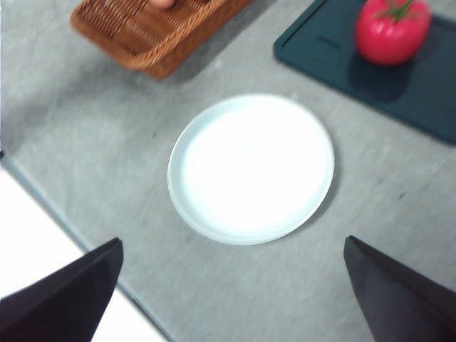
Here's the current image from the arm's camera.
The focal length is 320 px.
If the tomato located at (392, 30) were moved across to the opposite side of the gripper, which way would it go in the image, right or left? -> left
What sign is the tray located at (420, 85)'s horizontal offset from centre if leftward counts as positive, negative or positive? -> negative
